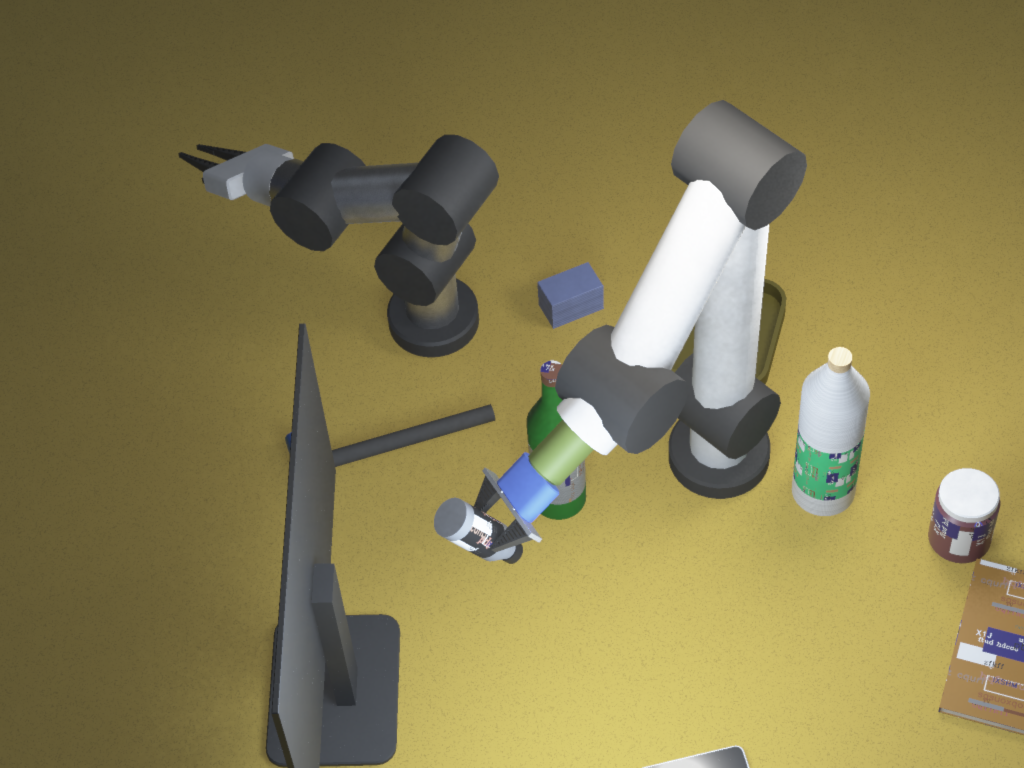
Taking depth into account, the jar located at 964,515 and the monitor located at 323,620 are 3 feet apart.
The vector from the surface at 125,111 to the bottle located at 473,530 has a length of 4 feet.
The Euclidean distance from the surface at 344,733 to the surface at 681,142 measures 3 feet.
The monitor located at 323,620 sits 9 feet from the camera.
The picture puts the surface at 125,111 at a depth of 11 feet.
The distance from the camera to the surface at 670,248 comes out to 8 feet.
Measured from the camera, the jar located at 964,515 is 9 feet away.
In this image, the depth of the bottle located at 473,530 is roughly 8 feet.
